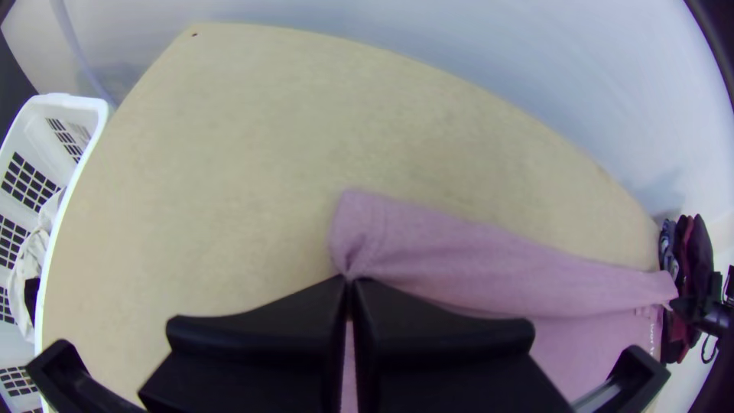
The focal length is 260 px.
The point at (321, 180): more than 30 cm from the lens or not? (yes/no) no
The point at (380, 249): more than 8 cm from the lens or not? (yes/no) yes
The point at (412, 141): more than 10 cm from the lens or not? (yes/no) yes
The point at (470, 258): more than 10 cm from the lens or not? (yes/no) yes
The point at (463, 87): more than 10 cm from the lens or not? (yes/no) yes
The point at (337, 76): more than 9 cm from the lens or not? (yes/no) yes
